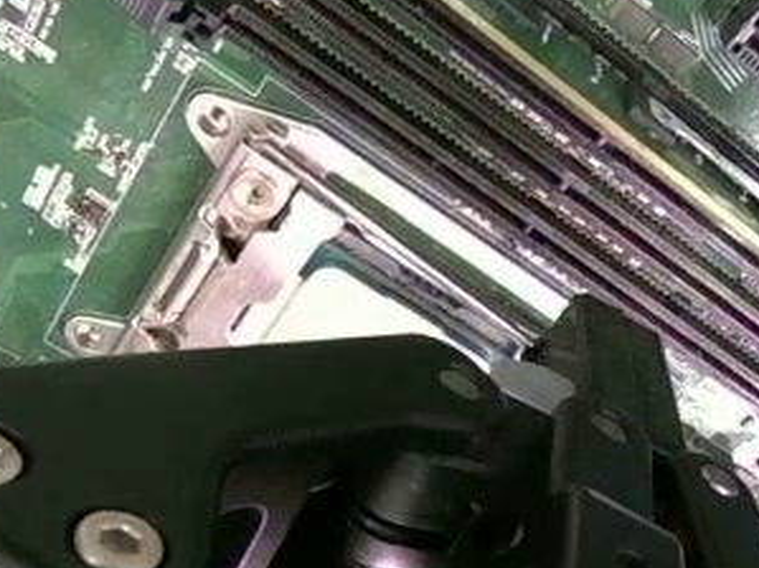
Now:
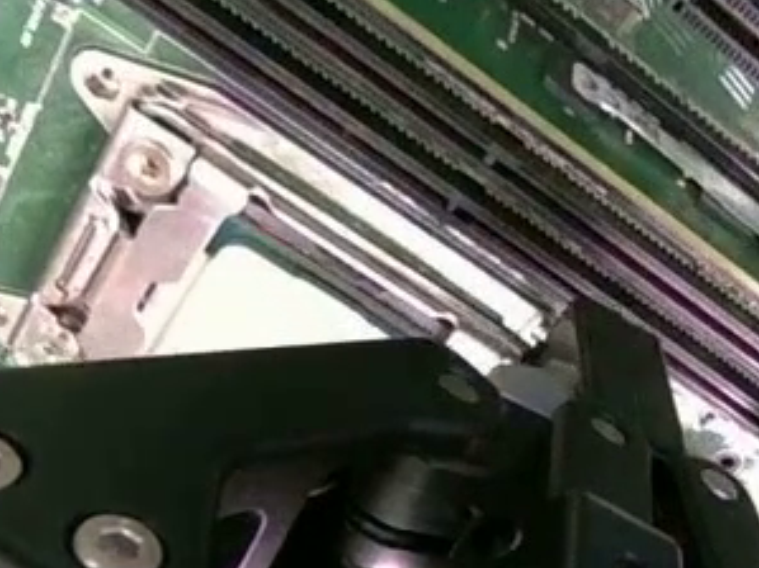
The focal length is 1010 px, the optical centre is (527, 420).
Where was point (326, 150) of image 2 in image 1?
[413, 182]
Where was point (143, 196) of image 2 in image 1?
[245, 224]
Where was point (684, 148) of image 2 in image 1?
[739, 171]
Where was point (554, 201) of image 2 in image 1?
[619, 222]
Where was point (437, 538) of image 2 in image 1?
on the gripper
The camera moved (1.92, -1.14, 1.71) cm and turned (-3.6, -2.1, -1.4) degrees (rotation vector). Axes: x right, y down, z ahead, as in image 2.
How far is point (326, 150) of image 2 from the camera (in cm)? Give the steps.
In image 1: (413, 182)
Lens distortion: small
Corrected for the turn = (413, 182) rotated by (3.6, 2.1, 1.4) degrees = (455, 113)
Parallax in x = 455 - 326 = 129 px
Pixels from centre = 455 - 527 = -72 px
Depth = (focal length × move right - pixels from centre × move ahead) / parallax = (1010 × 1.92 - (-72) × 1.71) / 129 = (1939.2 - (-123.12)) / 129 = 2062.32 / 129 = 16.0 cm
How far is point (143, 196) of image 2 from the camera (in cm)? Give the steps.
In image 1: (245, 224)
Lens distortion: small
Corrected for the turn = (245, 224) rotated by (3.6, 2.1, 1.4) degrees = (286, 153)
Parallax in x = 286 - 143 = 143 px
Pixels from centre = 286 - 527 = -241 px
Depth = (focal length × move right - pixels from centre × move ahead) / parallax = (1010 × 1.92 - (-241) × 1.71) / 143 = (1939.2 - (-412.11)) / 143 = 2351.31 / 143 = 16.4 cm
